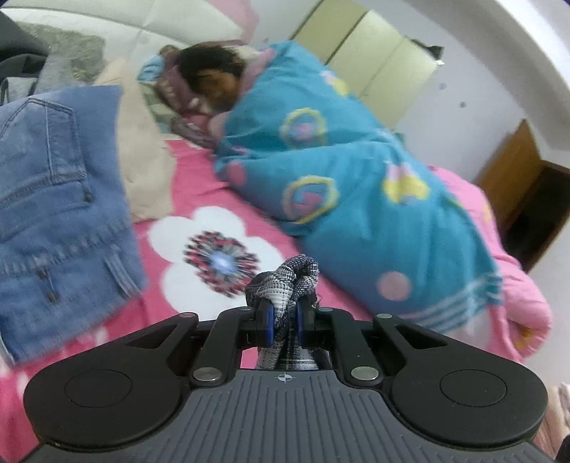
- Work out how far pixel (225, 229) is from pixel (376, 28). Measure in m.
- 2.043 meters
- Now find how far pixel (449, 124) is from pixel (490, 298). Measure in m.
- 2.326 meters
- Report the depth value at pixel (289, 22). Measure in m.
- 1.419 meters
